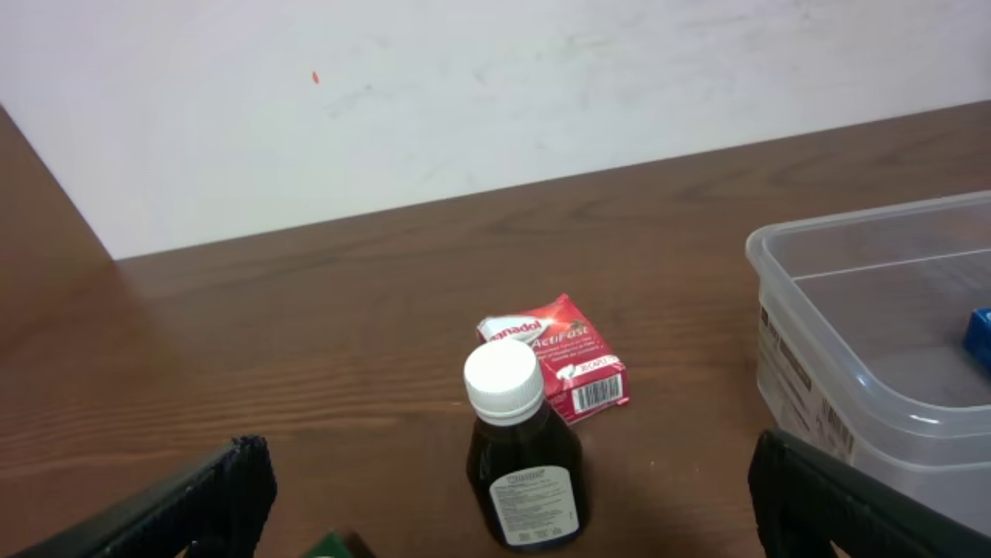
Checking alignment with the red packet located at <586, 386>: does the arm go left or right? For the red packet located at <586, 386>, it's right.
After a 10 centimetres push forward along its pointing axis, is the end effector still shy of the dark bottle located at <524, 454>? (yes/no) no
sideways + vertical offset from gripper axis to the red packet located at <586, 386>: The sideways and vertical offset from the gripper's axis to the red packet located at <586, 386> is 5.1 centimetres to the right and 11.2 centimetres down.
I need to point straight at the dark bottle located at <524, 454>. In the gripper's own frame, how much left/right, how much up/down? Shift 1.1 centimetres to the right and 8.3 centimetres down.
